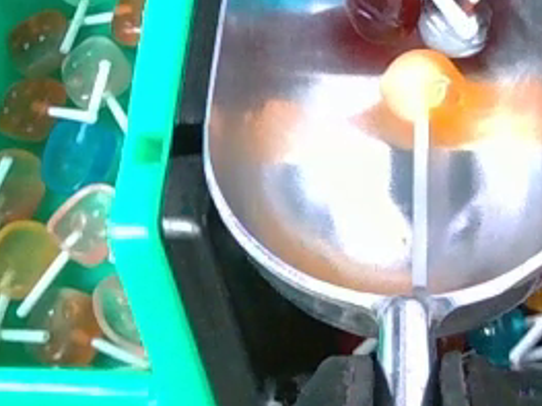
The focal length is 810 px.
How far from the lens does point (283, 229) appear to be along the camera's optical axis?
0.374 ft

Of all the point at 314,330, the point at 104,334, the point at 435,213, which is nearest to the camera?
the point at 435,213

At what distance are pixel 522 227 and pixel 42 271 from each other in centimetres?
16.2

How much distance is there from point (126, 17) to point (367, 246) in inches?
6.44

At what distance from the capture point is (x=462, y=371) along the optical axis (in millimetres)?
86

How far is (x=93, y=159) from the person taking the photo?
0.800ft

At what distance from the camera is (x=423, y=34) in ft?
0.42

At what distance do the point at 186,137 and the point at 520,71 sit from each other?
0.204ft

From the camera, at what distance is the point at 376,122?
12.4 cm

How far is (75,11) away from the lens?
272 mm

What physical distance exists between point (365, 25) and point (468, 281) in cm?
4.6

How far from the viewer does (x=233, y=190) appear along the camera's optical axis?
0.378 feet

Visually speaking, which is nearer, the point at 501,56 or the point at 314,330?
the point at 501,56

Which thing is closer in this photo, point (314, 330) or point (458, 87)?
point (458, 87)

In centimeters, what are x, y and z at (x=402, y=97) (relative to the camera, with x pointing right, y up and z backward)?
(2.0, 1.6, -12.1)

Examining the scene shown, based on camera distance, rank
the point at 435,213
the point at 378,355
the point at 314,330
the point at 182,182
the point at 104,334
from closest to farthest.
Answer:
the point at 378,355
the point at 435,213
the point at 182,182
the point at 314,330
the point at 104,334

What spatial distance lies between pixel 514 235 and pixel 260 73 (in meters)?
0.05

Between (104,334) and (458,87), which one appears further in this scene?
(104,334)

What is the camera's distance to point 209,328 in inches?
6.13

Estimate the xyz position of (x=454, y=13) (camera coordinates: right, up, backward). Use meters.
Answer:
(0.029, 0.030, -0.122)

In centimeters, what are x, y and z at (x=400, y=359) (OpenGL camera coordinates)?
(1.5, -1.7, -9.0)

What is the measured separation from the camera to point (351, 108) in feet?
0.41
